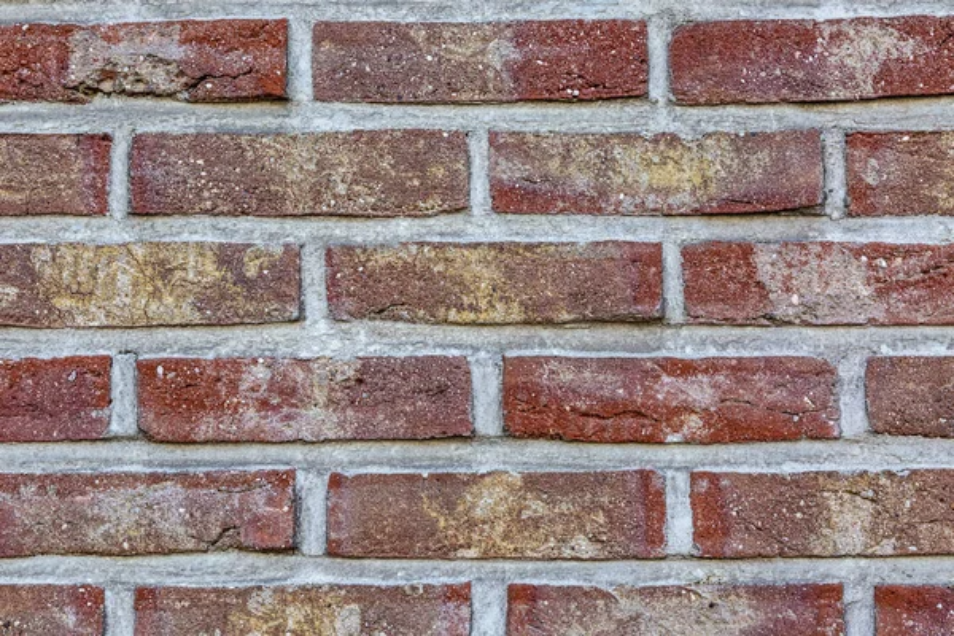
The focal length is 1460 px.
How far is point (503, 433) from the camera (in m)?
0.914
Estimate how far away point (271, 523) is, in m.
0.911
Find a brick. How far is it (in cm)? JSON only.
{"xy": [496, 515], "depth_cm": 91.0}
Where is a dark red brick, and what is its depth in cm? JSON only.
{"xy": [670, 399], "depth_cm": 91.1}
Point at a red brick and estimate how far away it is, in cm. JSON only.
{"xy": [496, 283], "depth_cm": 91.2}
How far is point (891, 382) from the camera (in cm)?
90.9
